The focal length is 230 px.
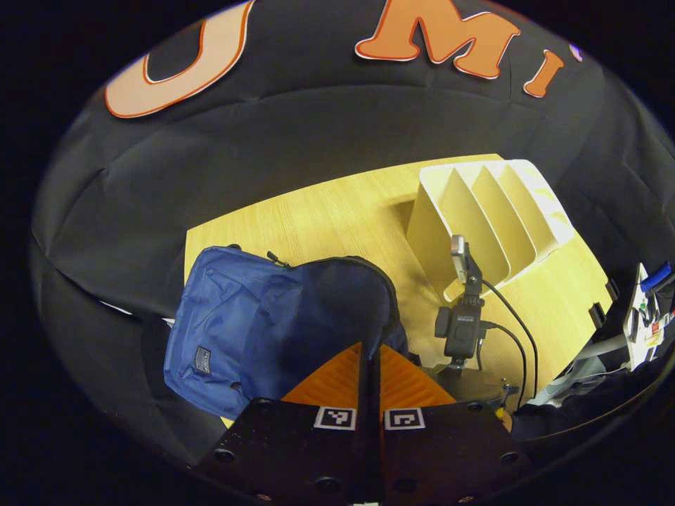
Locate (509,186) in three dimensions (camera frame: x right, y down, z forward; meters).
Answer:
(0.402, -0.187, 0.400)

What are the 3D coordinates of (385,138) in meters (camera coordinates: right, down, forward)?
(0.111, -0.326, 0.488)

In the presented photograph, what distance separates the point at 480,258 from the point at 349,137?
41.0cm

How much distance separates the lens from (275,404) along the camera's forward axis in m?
0.068

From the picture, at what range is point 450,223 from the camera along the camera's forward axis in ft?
1.391

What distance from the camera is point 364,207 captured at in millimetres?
553

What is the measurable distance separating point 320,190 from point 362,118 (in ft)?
0.824

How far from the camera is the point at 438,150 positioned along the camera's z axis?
570 millimetres

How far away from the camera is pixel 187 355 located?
26.9cm

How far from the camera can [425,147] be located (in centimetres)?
55.1

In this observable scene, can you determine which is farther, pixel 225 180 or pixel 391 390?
pixel 225 180

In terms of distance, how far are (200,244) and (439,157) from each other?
2.522 ft

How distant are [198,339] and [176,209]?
36.8 centimetres

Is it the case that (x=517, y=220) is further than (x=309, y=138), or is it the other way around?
(x=309, y=138)

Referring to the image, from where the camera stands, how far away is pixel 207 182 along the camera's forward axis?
0.432 meters

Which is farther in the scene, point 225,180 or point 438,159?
point 438,159

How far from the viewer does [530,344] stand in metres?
0.324
